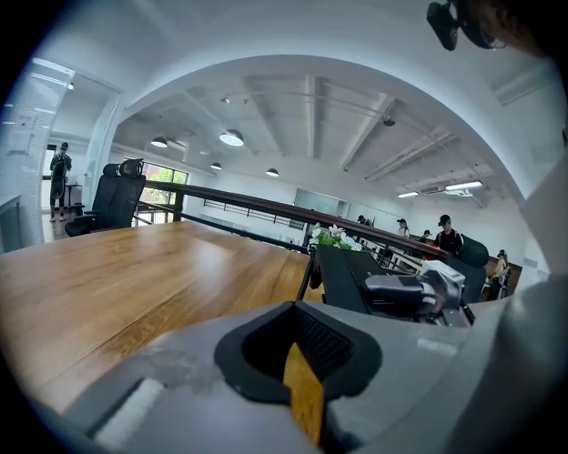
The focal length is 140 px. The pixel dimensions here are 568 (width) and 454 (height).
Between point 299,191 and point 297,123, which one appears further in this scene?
point 299,191

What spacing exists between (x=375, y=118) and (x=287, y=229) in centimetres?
413.8

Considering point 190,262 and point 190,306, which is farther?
point 190,262

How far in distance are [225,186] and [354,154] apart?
190.89 inches

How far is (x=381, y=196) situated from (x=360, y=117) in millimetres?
3467

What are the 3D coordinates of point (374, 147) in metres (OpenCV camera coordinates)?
(2.624, -2.335, 3.269)

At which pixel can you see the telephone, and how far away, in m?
[350, 277], 0.194 m

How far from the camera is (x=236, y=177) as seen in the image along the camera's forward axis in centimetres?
513.6

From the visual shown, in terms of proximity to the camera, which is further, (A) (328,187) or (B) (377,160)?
(A) (328,187)

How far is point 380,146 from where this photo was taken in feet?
10.243

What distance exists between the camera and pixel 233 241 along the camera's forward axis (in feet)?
2.160

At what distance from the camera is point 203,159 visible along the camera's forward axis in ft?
15.640

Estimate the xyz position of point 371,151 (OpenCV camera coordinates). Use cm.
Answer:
(266.7, -233.3, 348.3)

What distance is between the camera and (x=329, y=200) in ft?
16.265

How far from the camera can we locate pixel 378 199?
481.2cm

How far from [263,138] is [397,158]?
4.196m

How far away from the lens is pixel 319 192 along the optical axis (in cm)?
494.4

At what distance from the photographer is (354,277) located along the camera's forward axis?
0.633 ft
